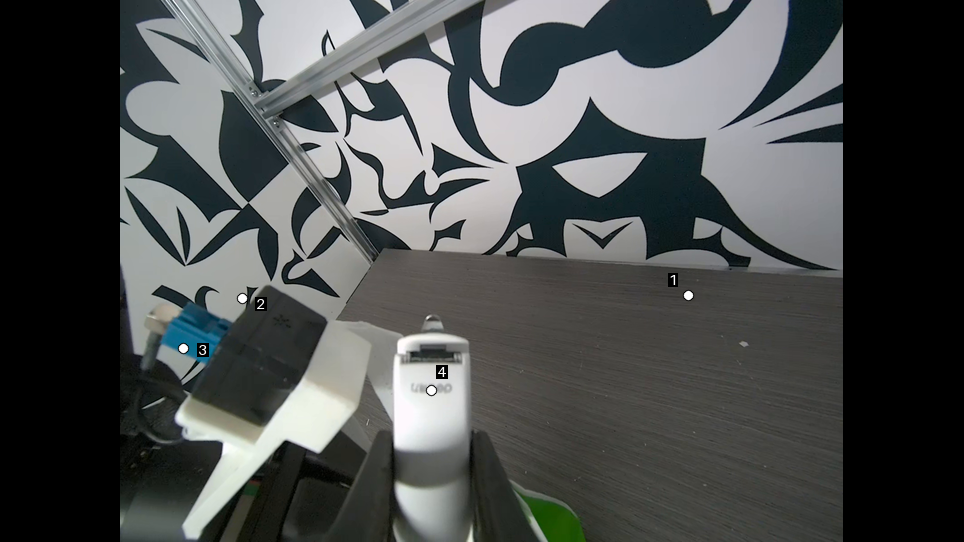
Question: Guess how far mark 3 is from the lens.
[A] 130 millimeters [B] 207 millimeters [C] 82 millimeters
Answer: [C] 82 millimeters

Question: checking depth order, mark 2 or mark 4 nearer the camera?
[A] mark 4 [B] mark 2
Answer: [A] mark 4

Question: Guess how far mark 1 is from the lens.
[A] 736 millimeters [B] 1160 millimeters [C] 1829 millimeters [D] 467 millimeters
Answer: [D] 467 millimeters

